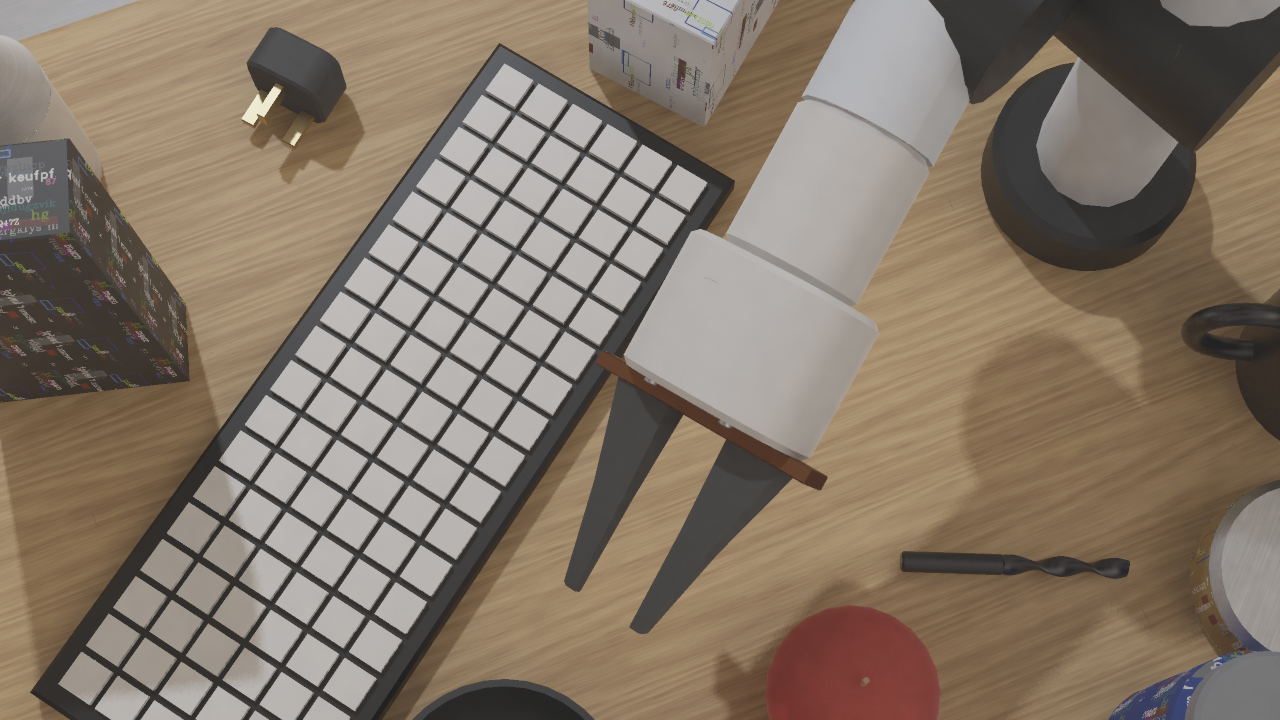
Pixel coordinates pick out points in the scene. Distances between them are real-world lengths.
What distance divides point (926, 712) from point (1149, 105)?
25.3cm

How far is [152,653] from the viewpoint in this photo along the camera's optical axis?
2.517 ft

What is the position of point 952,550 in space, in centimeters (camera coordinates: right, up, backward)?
(13.8, -8.4, -80.2)

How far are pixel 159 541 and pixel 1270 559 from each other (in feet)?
1.551

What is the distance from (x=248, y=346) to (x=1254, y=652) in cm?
44.7

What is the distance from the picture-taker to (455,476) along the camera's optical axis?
2.595 feet

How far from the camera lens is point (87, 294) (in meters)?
0.699

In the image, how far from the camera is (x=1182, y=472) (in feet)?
2.669

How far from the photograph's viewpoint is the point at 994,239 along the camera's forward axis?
845 millimetres

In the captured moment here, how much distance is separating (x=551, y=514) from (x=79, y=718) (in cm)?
21.6

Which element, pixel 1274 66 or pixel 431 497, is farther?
pixel 431 497

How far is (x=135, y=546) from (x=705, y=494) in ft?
0.902

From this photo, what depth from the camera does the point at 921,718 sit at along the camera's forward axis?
2.382 feet

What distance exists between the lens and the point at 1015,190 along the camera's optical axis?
81.4 centimetres

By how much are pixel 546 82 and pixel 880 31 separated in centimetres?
24.5

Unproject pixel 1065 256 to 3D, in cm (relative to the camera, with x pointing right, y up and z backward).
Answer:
(19.2, 4.7, -82.3)

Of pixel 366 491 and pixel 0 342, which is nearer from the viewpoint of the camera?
pixel 0 342

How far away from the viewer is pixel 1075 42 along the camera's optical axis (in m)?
0.699

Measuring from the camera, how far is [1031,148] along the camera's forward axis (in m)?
0.820

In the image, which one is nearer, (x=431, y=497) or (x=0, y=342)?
(x=0, y=342)

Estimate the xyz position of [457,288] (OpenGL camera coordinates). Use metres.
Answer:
(-0.082, 0.032, -0.816)
